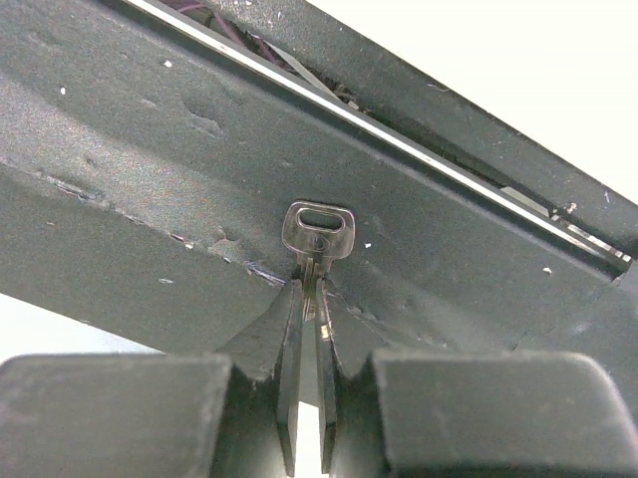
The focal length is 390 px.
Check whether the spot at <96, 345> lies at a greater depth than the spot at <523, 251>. Yes
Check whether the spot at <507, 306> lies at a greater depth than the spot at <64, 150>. Yes
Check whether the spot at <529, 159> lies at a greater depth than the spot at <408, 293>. No
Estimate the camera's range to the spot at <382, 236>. 0.136 m
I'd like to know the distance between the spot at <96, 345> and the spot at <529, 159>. 0.197 m
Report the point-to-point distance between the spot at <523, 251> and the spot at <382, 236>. 0.049 m
